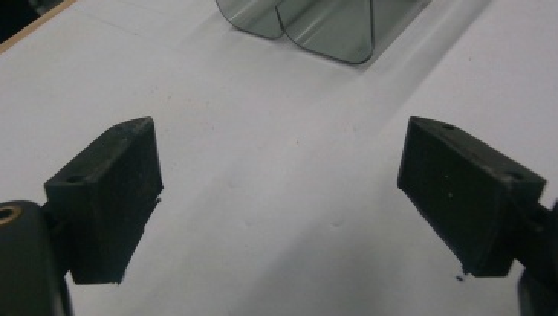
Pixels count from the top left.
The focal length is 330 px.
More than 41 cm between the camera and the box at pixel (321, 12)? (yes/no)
no

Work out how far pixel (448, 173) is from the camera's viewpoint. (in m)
about 0.085 m

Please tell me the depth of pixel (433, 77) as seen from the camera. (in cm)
about 16.0 cm

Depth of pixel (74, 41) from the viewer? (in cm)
about 29.2 cm

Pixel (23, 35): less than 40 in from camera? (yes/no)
yes

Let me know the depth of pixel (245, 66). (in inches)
about 8.0 in

